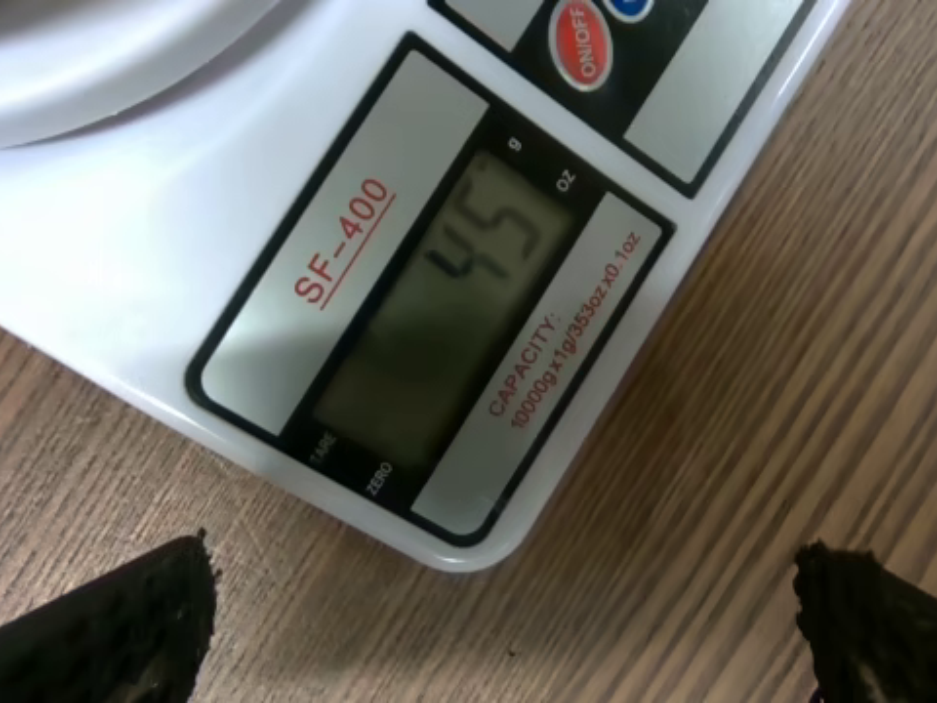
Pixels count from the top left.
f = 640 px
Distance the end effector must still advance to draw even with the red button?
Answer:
48 mm
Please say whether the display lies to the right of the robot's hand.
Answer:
no
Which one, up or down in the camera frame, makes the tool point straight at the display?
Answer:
up
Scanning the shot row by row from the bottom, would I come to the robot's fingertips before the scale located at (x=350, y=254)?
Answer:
yes
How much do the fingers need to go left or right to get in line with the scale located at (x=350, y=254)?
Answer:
left by 27 mm
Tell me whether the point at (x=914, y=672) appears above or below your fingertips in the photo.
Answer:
below
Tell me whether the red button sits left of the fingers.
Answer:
no
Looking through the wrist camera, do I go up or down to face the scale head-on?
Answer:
up
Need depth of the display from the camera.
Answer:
106 mm
